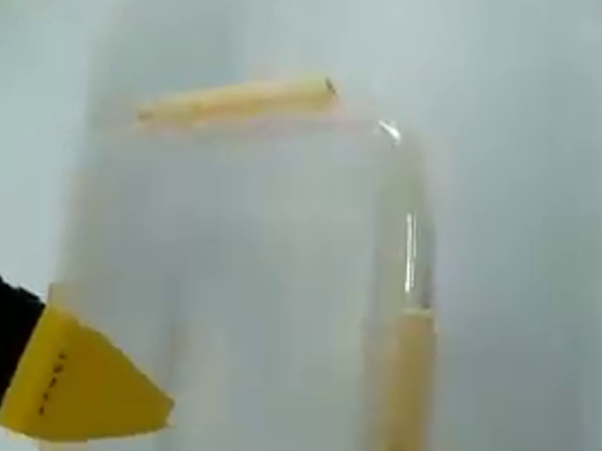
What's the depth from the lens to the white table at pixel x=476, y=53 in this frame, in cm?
19.4 centimetres.
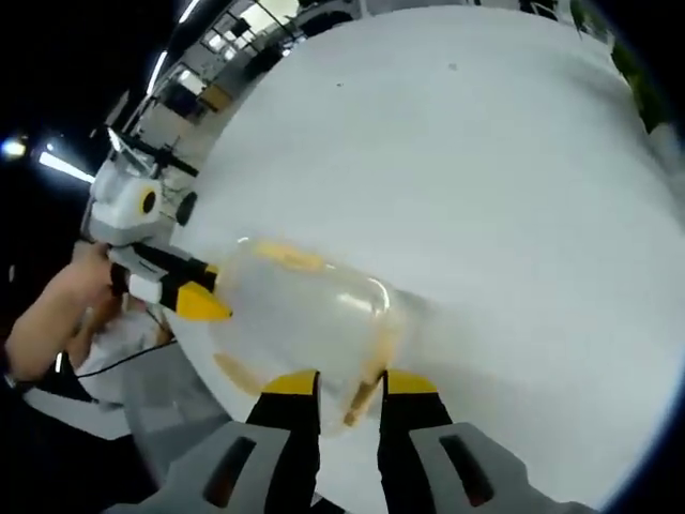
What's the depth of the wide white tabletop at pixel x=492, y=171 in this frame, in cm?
17.2 centimetres.
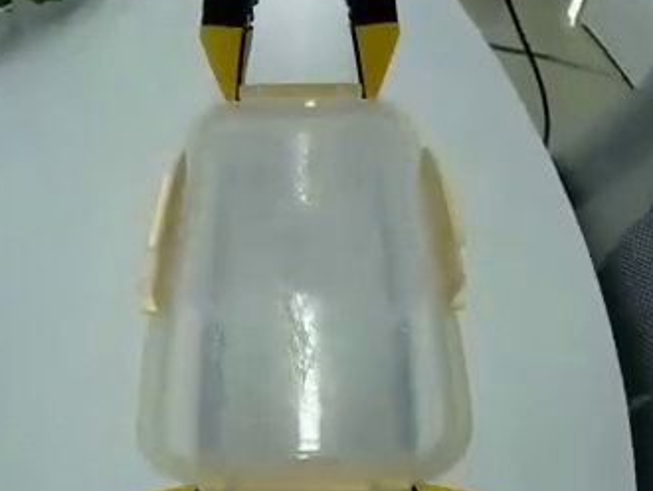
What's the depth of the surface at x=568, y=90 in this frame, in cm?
179.8 centimetres.
